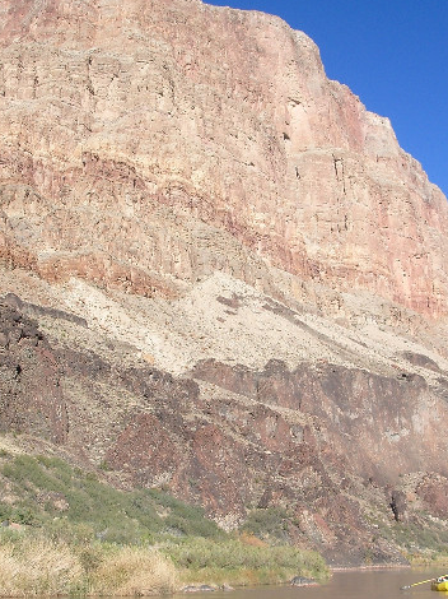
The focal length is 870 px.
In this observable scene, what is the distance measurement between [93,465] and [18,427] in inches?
197

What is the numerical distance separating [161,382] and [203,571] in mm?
26498

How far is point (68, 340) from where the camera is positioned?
57.8 meters

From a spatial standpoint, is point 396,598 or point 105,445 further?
point 105,445

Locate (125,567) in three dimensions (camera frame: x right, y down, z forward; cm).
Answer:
(-307, 832, 2666)

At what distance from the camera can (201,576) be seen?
32.5 m

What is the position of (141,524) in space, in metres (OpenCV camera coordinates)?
(-3.71, 10.15, 38.88)

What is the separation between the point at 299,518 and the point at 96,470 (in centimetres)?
1292

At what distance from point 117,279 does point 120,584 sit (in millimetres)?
52409

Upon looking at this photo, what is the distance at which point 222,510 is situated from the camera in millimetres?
47171

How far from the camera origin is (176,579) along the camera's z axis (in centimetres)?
2908

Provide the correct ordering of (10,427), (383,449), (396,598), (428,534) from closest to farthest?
(396,598) → (10,427) → (428,534) → (383,449)

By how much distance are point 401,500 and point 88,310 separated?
29.2m

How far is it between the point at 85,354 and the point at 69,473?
17.1m

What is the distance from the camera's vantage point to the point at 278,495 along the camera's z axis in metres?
50.1

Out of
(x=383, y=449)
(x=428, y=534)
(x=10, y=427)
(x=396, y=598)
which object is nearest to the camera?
(x=396, y=598)

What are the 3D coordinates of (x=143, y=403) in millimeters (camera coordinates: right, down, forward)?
(-4921, 6323, 52853)

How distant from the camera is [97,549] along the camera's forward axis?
27.8 m

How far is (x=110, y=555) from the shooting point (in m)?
27.4

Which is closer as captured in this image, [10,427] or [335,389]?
[10,427]

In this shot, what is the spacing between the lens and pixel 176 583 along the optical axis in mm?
29040

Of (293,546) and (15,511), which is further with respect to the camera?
(293,546)

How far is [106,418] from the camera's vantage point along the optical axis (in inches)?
1942
